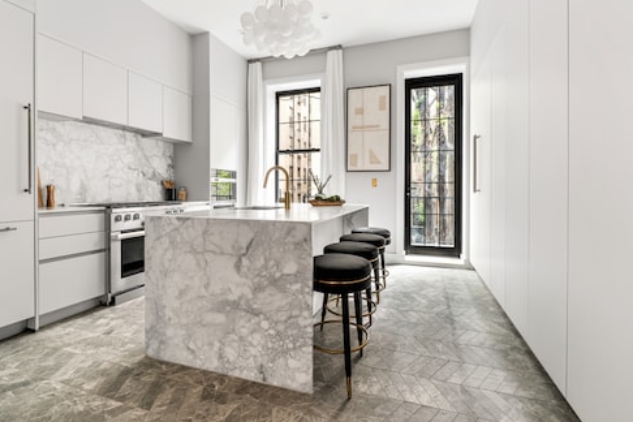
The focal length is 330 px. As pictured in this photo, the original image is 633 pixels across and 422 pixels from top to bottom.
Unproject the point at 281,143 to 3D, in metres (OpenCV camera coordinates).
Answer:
(-0.58, -1.17, 5.64)

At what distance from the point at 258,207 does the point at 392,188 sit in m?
2.46

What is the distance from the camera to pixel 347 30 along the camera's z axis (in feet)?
14.4

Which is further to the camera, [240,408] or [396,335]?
[396,335]

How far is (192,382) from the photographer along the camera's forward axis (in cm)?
199

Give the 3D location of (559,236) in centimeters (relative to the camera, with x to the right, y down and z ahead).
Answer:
(119, 12, 159)

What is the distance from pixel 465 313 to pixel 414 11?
3501mm

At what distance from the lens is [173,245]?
212 centimetres

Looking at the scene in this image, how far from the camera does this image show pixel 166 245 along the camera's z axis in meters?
2.15

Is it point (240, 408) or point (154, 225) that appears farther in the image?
point (154, 225)

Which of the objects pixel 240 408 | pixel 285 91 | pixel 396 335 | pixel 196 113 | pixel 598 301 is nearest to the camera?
pixel 598 301

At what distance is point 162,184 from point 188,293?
2.98m

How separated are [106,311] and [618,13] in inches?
156

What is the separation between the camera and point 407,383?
6.30ft

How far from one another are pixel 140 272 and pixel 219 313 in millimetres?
2039

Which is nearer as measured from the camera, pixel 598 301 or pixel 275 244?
pixel 598 301

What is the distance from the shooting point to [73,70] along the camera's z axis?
3.14 meters

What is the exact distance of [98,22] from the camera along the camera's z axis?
11.0 feet

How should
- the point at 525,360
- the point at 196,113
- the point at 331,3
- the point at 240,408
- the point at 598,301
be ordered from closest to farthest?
the point at 598,301 < the point at 240,408 < the point at 525,360 < the point at 331,3 < the point at 196,113

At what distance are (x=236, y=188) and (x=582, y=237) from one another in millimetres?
4629

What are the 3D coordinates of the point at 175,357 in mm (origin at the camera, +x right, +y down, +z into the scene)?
(-878, 904, 2205)

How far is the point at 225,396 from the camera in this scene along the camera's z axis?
6.07ft

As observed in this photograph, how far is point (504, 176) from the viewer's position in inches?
102
